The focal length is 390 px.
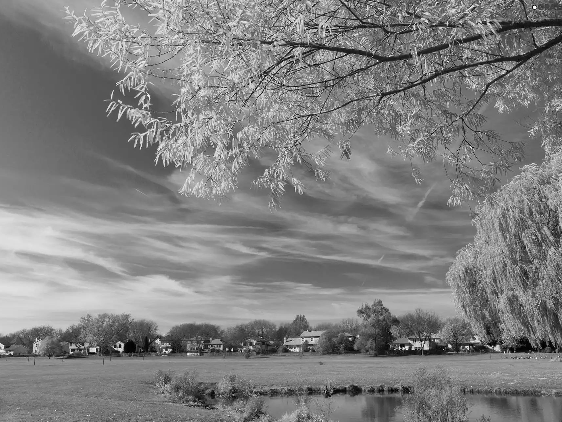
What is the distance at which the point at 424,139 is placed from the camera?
6.46m

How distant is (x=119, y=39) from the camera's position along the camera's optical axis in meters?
4.36

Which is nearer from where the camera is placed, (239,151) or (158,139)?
(158,139)

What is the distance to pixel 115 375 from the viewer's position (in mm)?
35954

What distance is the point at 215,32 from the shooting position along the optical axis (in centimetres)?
395

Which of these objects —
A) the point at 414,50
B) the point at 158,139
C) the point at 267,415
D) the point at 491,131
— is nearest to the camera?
the point at 414,50

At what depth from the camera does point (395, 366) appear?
48.4m

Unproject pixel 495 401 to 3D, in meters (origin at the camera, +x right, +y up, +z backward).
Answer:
(12.84, -11.36, -23.48)

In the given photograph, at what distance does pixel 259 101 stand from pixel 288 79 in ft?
1.62

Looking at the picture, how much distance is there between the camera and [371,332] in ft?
248

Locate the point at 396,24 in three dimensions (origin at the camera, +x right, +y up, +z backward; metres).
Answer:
(1.15, 1.86, -3.89)

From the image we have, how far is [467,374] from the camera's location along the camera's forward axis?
113 feet

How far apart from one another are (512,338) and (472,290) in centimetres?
283

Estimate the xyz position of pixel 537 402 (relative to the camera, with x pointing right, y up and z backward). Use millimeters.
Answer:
(14862, -11065, -22785)

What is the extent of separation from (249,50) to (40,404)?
69.9 feet

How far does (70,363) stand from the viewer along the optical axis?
6044cm

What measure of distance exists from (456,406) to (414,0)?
42.5 ft

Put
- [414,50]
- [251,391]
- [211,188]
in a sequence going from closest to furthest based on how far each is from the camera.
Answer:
[414,50] → [211,188] → [251,391]

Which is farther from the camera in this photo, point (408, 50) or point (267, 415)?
point (267, 415)

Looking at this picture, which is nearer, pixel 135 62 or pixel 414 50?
pixel 414 50

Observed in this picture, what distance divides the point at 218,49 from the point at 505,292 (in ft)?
39.4

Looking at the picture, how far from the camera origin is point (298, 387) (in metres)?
27.9

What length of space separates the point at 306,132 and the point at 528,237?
9.74 meters
